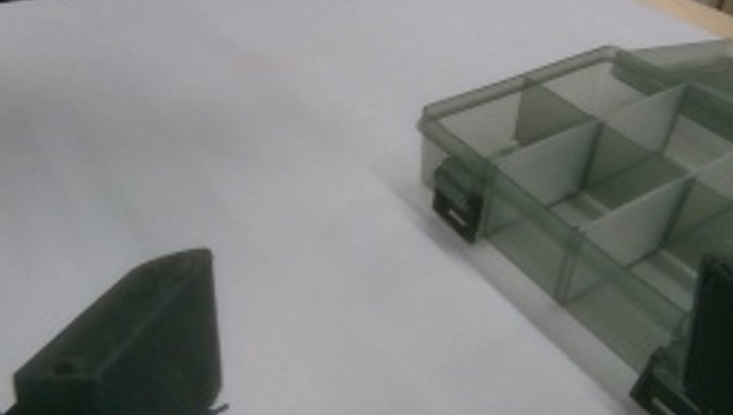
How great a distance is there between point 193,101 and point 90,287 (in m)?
0.14

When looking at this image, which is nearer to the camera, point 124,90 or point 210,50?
point 124,90

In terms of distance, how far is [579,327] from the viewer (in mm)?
236

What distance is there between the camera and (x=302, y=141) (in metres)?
0.33

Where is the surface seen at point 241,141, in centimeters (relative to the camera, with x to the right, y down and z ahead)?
(-6.5, -3.4, 33.3)

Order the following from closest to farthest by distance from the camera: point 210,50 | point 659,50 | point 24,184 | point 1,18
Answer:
1. point 24,184
2. point 659,50
3. point 210,50
4. point 1,18

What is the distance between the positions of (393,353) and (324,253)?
6.0 centimetres

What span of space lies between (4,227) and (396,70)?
0.23 meters

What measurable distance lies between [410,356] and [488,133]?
132 millimetres

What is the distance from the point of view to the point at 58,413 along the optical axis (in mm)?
61

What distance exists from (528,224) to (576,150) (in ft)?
0.20

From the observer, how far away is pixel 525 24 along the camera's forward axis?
0.45m

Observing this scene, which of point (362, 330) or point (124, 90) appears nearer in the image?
point (362, 330)

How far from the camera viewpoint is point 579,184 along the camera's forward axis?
295mm

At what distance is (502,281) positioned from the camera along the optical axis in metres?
0.26

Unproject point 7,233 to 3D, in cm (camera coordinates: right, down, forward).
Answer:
(-15.7, 1.2, 27.8)

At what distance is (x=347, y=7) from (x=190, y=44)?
0.12 m

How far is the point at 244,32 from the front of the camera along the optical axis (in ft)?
1.42

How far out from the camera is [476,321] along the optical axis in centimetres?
23.9

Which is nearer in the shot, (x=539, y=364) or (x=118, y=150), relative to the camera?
(x=539, y=364)

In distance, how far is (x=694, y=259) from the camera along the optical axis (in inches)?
10.05

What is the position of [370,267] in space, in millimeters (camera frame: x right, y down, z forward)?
(2, 26, 262)

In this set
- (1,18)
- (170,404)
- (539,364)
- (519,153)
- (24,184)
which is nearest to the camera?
(170,404)
